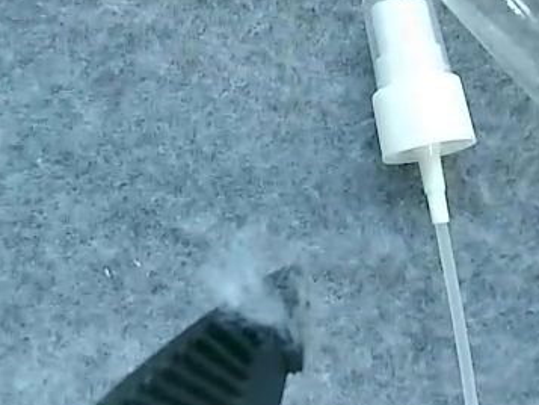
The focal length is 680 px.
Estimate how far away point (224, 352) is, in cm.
10.7
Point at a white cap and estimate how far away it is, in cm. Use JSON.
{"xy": [421, 114], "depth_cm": 15.9}
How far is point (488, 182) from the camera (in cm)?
17.4
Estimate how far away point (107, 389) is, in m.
0.180
